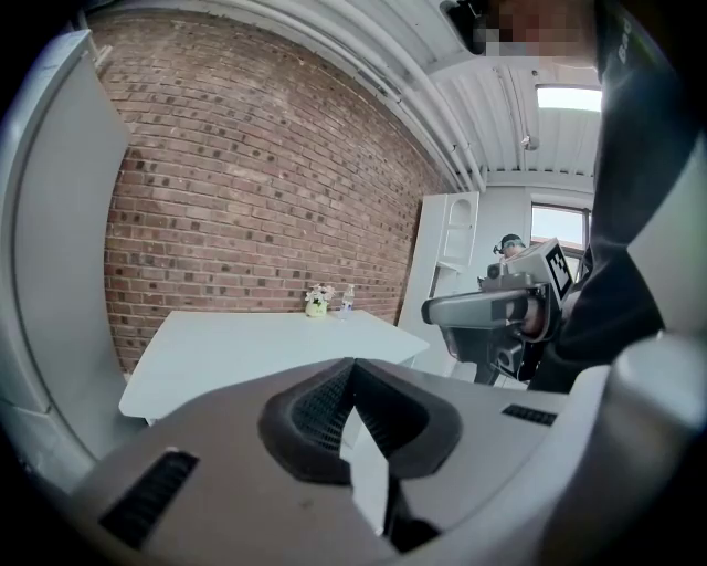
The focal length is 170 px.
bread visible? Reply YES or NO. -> NO.
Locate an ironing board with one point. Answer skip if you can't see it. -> skip
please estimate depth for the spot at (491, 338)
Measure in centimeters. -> Around 14.1 centimeters.
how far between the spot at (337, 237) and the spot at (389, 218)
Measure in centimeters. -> Around 55.9 centimeters.
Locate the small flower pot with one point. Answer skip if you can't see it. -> (319, 301)
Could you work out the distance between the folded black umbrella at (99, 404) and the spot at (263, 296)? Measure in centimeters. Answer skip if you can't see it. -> skip
